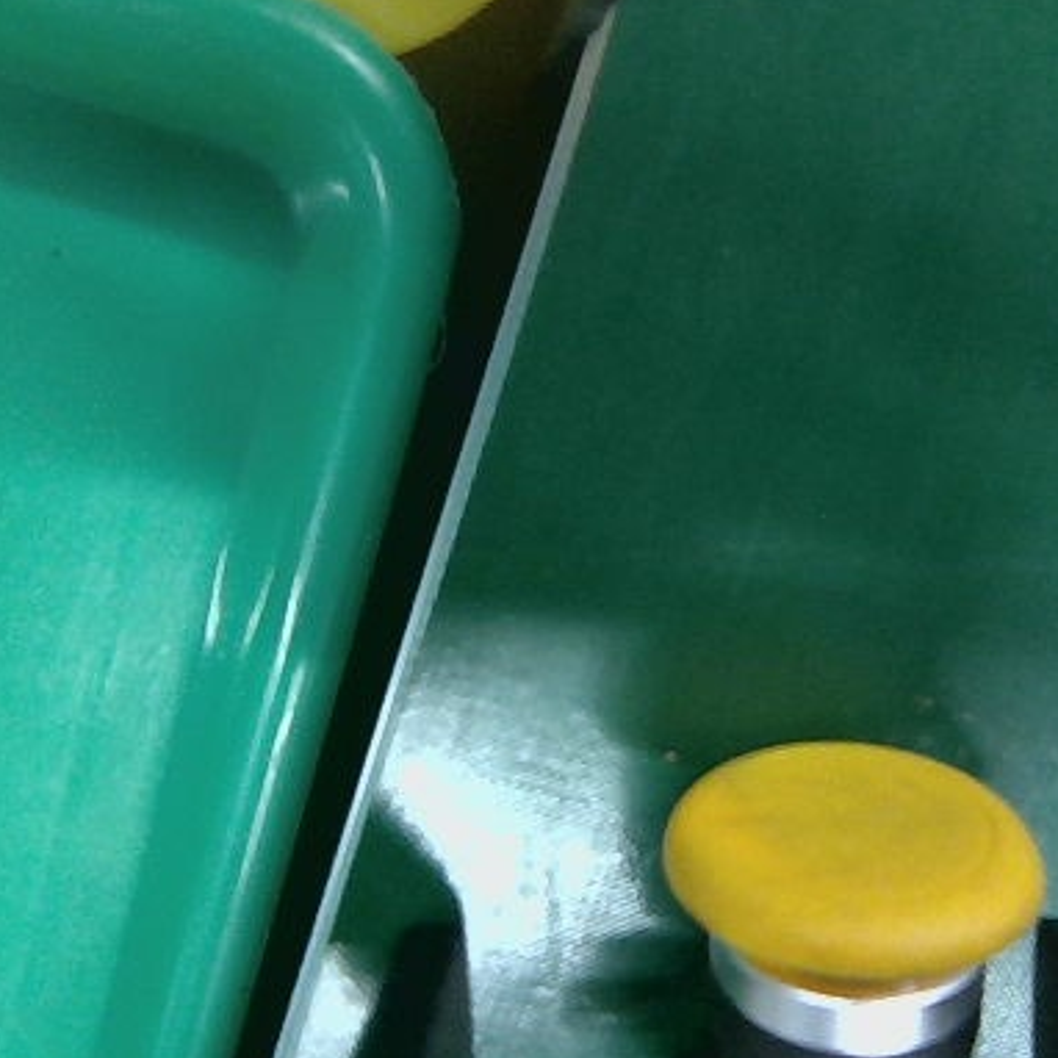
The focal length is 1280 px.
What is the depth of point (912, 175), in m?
0.138
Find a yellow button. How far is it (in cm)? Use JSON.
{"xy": [854, 865], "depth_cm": 13.2}
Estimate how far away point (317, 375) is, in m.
0.173
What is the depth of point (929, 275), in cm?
14.0
